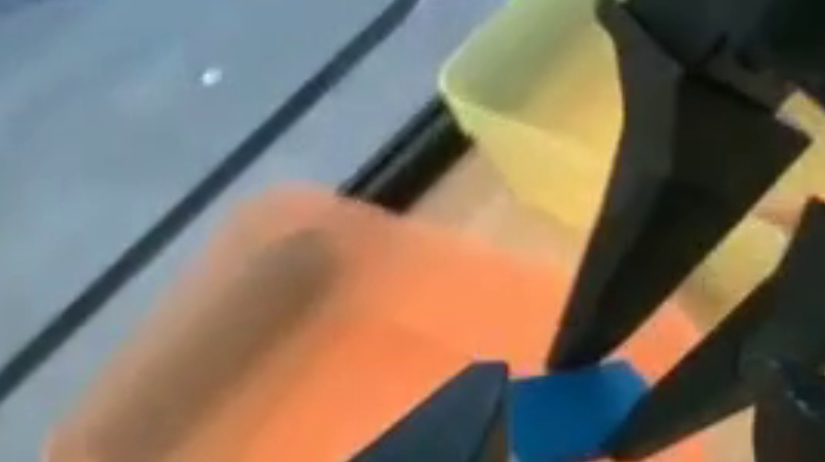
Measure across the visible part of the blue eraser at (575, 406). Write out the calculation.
Physical span ≈ 2.0 cm
Endpoints: (568, 370), (587, 460)
Span in pixels = √((587 - 568)² + (460 - 370)²) = 92 px
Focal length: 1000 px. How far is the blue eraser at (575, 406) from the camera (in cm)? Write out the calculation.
Distance = focal length · physical span / span in pixels = 1000 · 2.0 / 92 = 21.7 cm
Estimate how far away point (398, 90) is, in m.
1.944
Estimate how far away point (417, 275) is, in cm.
35.8
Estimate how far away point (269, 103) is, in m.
2.043
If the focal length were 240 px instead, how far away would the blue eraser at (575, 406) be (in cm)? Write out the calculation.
Distance = focal length · physical span / span in pixels = 240 · 2.0 / 92 = 5.2 cm
